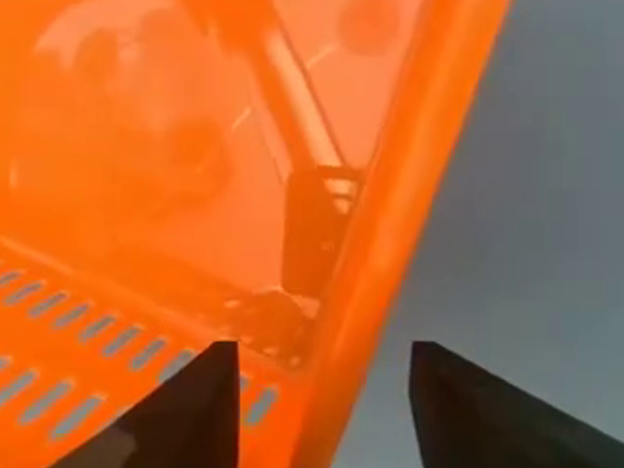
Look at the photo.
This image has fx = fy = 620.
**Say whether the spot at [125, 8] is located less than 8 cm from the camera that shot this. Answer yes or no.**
No.

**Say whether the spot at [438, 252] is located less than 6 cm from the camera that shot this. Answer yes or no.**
No.

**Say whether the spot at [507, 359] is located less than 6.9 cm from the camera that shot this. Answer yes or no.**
No.

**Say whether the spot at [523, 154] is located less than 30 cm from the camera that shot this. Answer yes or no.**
Yes.

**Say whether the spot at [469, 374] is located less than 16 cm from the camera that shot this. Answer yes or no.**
Yes.

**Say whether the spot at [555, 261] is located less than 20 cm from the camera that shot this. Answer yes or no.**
Yes.

